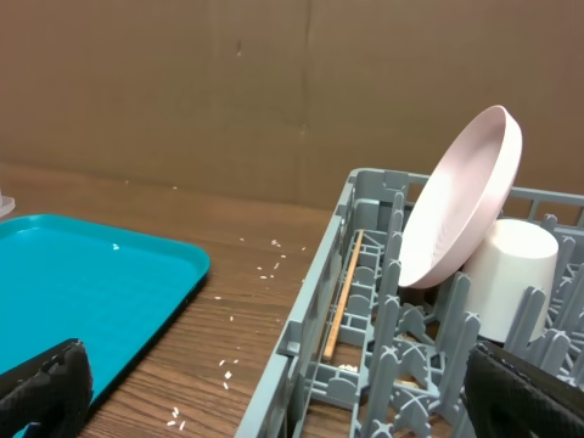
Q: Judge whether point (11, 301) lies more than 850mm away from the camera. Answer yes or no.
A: no
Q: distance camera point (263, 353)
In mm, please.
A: 349mm
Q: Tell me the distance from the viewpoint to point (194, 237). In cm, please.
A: 53.3cm
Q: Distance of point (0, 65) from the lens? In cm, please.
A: 69.2cm
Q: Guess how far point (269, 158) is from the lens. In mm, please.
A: 632mm
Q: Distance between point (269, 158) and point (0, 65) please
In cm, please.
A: 53.3cm
